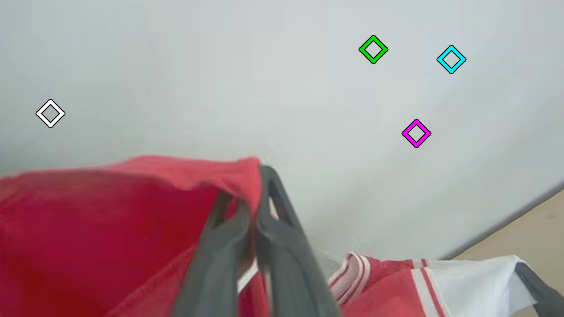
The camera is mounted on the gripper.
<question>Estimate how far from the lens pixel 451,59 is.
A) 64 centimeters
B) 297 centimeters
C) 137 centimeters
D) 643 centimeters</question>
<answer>A</answer>
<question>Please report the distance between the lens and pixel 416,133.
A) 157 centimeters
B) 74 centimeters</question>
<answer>B</answer>
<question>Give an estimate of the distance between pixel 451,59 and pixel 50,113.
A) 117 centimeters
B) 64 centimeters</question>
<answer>B</answer>
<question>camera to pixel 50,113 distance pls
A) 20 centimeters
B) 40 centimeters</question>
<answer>B</answer>
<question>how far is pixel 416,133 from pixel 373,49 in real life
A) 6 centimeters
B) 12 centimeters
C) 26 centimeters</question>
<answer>C</answer>
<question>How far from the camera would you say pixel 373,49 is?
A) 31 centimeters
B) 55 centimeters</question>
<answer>B</answer>
